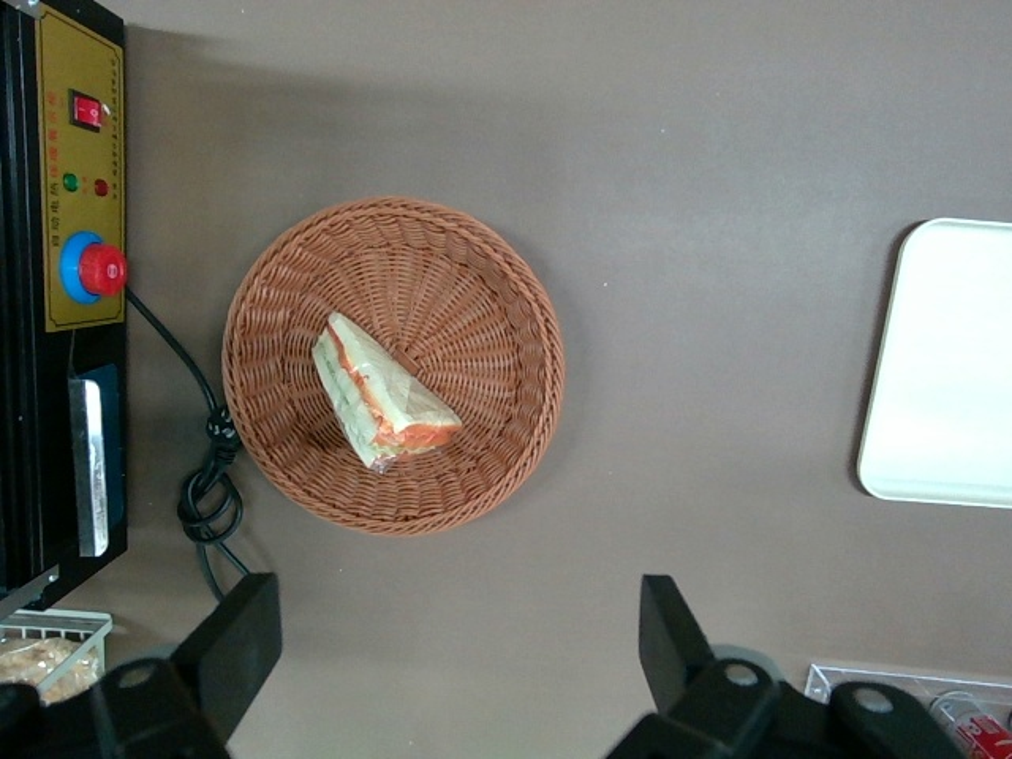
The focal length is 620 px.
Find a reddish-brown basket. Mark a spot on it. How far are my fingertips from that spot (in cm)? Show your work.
Where the fingertips would meet: pixel (464, 584), depth ~ 16.3 cm
Reddish-brown basket: pixel (492, 302), depth ~ 55.3 cm
Ahead = object depth - fingertip depth = 55.3 - 16.3 = 39.0 cm
Right of the fingertips ~ -0.4 cm
Down from the fingertips ~ -12.9 cm
Straight-line distance = sqrt(ahead**2 + right**2 + down**2) = sqrt(39.0**2 + (-0.4)**2 + (-12.9)**2) = 41.1 cm
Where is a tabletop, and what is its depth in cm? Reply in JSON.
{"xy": [712, 143], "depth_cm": 53.9}
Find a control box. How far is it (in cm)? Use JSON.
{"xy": [64, 283], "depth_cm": 46.8}
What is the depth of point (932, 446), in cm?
58.7
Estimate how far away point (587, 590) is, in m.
0.624
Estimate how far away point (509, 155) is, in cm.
54.2
